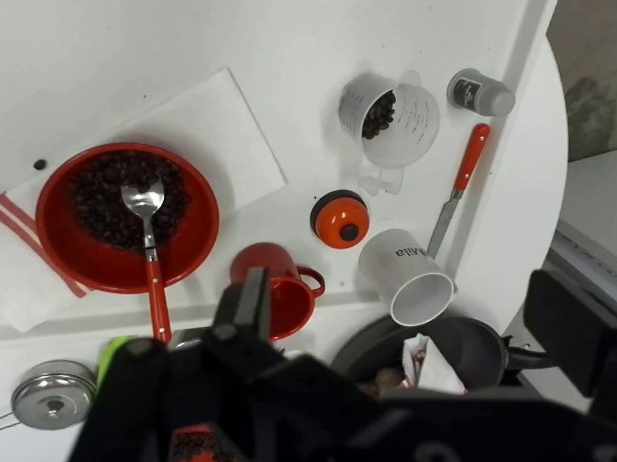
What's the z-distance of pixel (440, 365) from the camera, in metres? About 0.682 metres.
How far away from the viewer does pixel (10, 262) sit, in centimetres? About 48.6 centimetres.
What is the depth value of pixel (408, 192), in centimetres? About 59.5 centimetres.
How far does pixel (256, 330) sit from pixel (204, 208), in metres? About 0.373 metres.
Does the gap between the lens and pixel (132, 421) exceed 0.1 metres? No.
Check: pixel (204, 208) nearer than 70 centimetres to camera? Yes.
